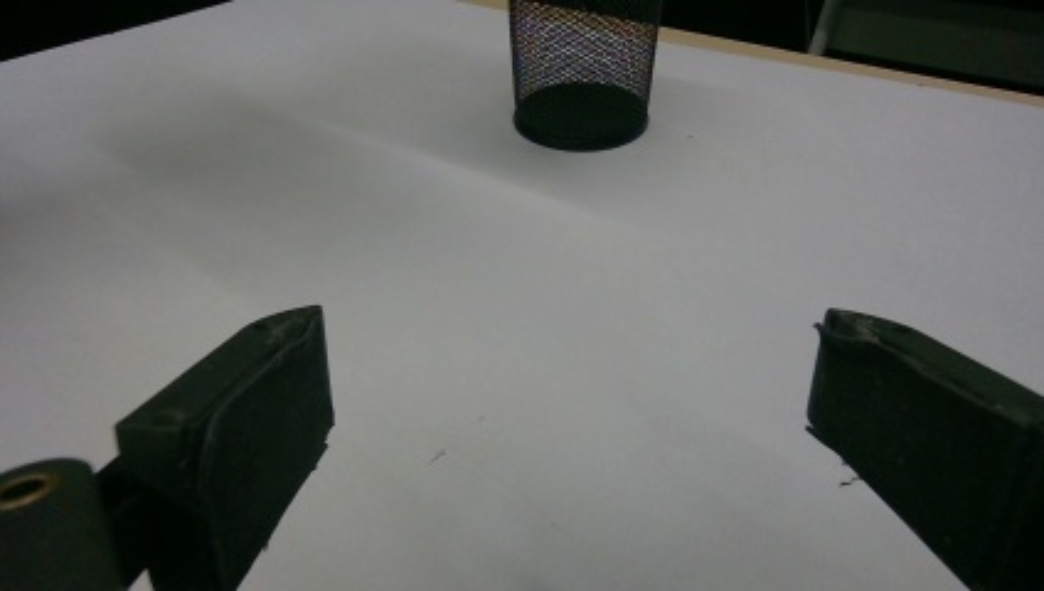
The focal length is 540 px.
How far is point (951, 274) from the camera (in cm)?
21.9
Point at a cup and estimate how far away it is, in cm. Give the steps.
Pixel: (582, 67)
Opposite edges: (513, 76), (651, 76)
Apparent size = 651 - 513 = 138 px
Real size: about 7.6 cm
Depth = focal length * real size / apparent size = 540 * 7.6 / 138 = 29.7 cm
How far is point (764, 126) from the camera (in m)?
0.32
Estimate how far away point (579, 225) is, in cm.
25.3
